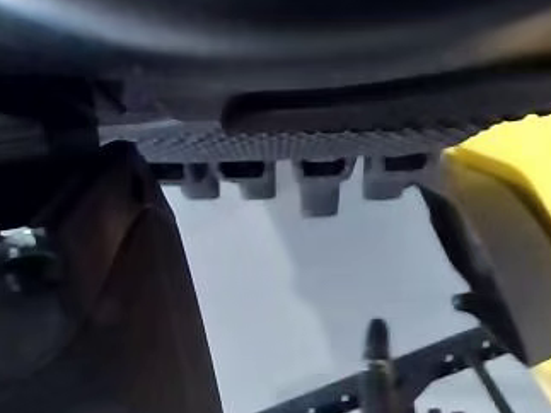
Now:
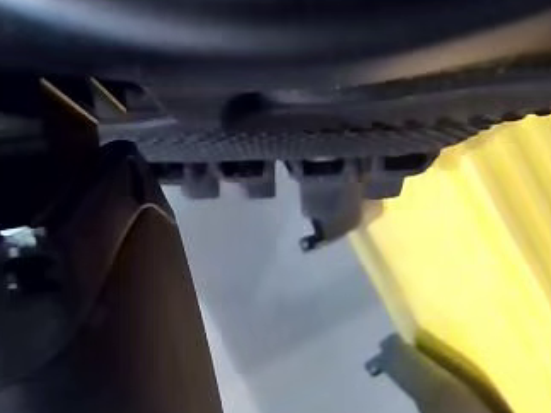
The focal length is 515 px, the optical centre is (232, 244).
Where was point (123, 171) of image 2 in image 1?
on the gripper
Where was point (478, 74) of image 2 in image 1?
on the gripper
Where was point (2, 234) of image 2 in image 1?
on the gripper
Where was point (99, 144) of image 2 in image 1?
on the gripper
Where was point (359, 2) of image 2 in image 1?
on the gripper
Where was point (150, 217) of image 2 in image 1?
on the gripper
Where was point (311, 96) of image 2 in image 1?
on the gripper
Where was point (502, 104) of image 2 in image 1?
on the gripper
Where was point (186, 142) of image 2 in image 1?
on the gripper
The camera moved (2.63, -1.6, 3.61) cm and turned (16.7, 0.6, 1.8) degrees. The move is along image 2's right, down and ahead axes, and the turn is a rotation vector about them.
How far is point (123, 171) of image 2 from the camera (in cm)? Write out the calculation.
In image 1: it moves with the camera, so can't triangulate
Depth ≈ 6.6 cm
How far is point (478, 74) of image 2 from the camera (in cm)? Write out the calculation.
In image 1: it moves with the camera, so can't triangulate
Depth ≈ 5.5 cm
